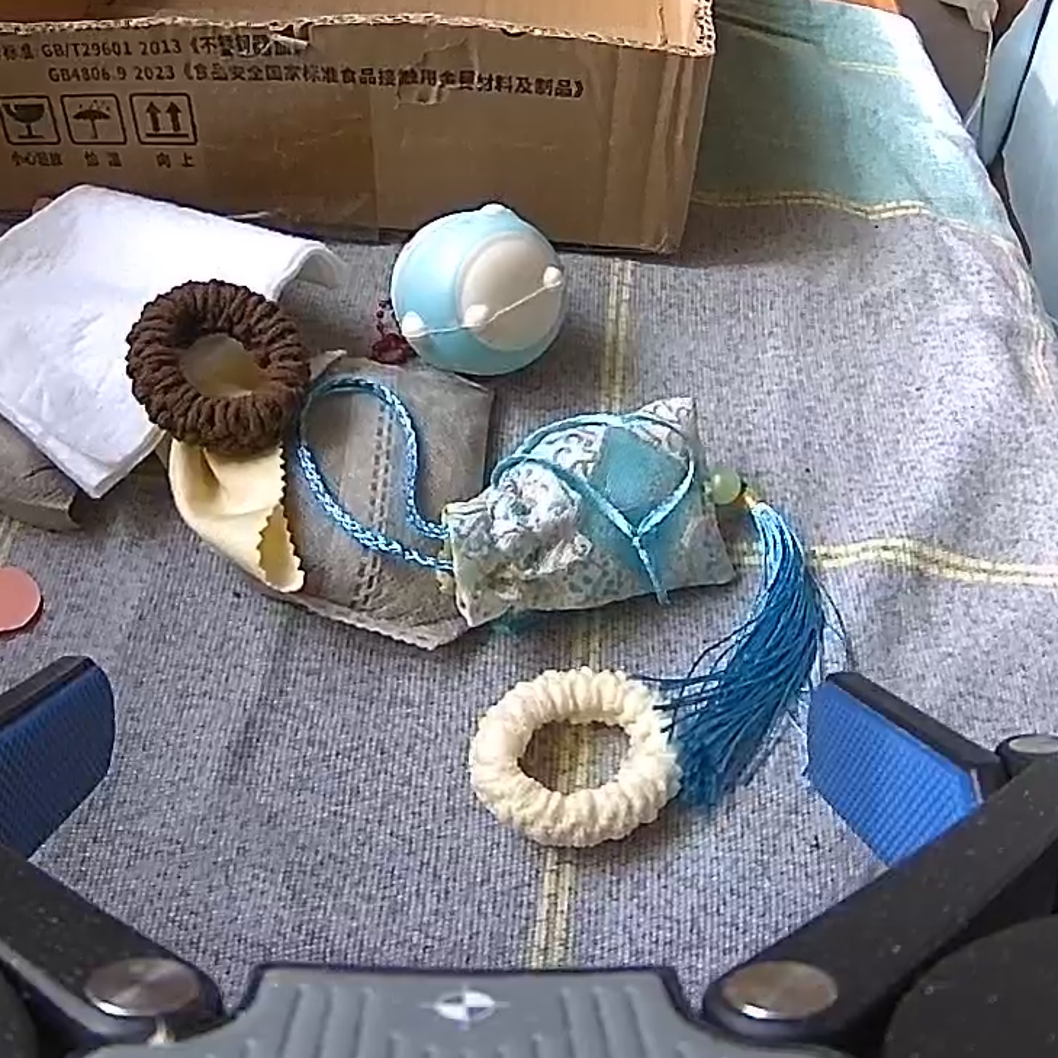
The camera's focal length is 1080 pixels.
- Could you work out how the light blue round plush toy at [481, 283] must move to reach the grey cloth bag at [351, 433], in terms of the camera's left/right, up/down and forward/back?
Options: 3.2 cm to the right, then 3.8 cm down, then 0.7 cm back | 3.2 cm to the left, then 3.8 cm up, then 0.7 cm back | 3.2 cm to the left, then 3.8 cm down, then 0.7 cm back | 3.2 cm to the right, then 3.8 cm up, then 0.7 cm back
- 3.2 cm to the left, then 3.8 cm down, then 0.7 cm back
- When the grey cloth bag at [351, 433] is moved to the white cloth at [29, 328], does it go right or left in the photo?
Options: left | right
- left
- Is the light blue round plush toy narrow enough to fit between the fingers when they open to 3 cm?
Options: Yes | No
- No
